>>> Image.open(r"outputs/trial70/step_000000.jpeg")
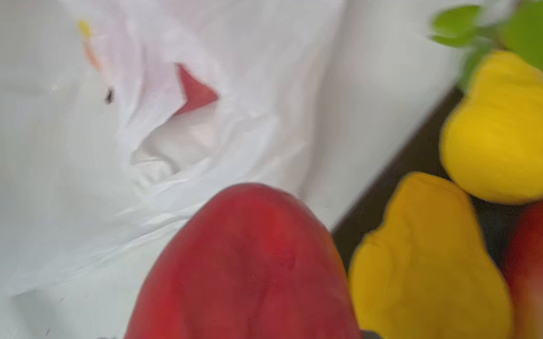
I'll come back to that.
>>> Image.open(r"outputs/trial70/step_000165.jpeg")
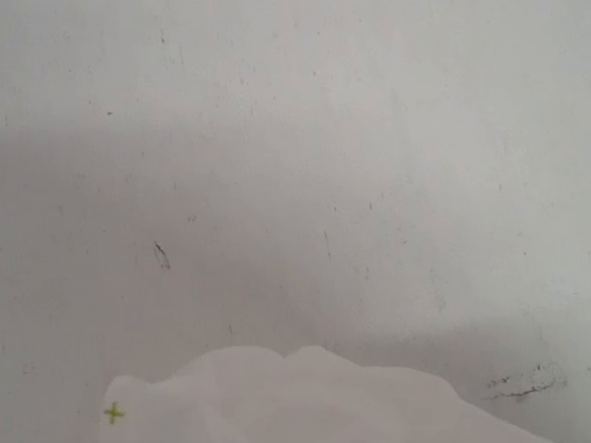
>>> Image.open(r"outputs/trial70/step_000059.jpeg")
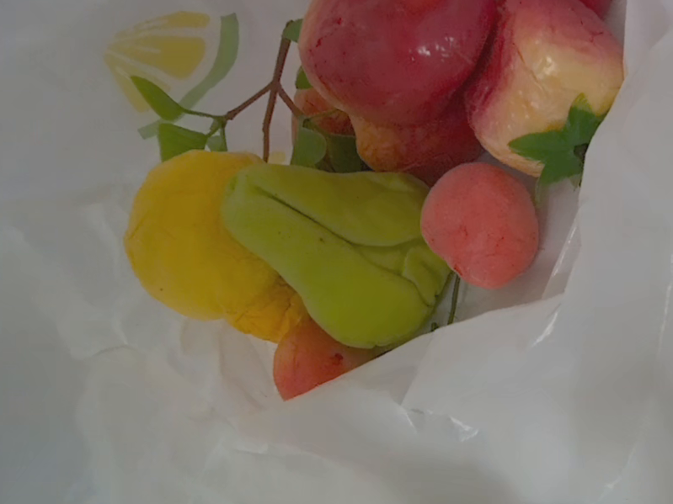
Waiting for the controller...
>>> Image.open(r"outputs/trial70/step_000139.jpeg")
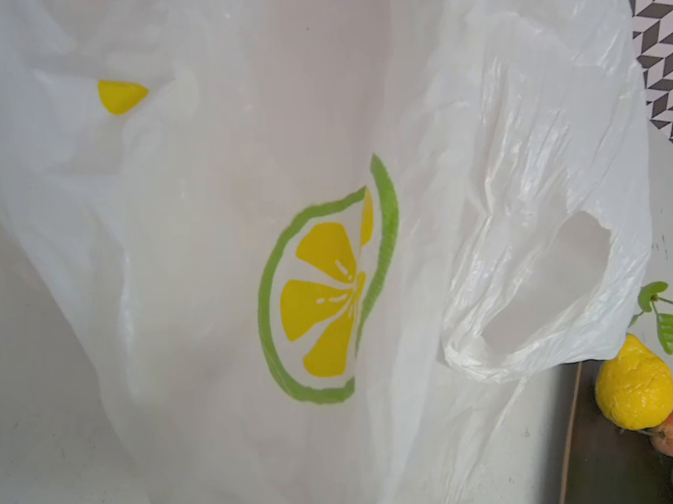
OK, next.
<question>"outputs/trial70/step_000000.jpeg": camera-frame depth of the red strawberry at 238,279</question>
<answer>Along the camera's viewing axis, the red strawberry at 238,279 is 3.3 inches out.</answer>
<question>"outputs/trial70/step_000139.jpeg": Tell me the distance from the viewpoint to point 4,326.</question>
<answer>The z-distance from the camera to point 4,326 is 7.7 inches.</answer>
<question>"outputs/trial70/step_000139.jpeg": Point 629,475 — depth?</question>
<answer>The z-distance from the camera to point 629,475 is 14.9 inches.</answer>
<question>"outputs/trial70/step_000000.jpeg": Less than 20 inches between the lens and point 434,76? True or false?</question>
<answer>true</answer>
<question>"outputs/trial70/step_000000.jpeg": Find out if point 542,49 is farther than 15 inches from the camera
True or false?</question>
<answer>false</answer>
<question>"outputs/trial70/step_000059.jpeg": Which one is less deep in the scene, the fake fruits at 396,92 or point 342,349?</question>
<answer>Depth-wise, of the fake fruits at 396,92 and point 342,349, the nearer is the fake fruits at 396,92.</answer>
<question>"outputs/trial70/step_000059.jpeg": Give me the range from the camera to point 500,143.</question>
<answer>The depth of point 500,143 is 6.6 inches.</answer>
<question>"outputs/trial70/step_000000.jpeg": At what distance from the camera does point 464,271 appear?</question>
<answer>By my estimate, point 464,271 is 7.2 inches from the camera.</answer>
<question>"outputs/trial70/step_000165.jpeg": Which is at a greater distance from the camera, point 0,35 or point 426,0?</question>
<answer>Between point 0,35 and point 426,0, the greater distance from the camera belongs to point 426,0.</answer>
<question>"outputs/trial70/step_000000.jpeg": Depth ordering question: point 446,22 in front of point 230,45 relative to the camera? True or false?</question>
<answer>false</answer>
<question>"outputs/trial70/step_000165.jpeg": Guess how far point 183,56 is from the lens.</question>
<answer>The photo places point 183,56 at a depth of 9.4 inches.</answer>
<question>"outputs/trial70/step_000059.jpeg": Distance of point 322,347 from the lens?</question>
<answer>The photo places point 322,347 at a depth of 8.5 inches.</answer>
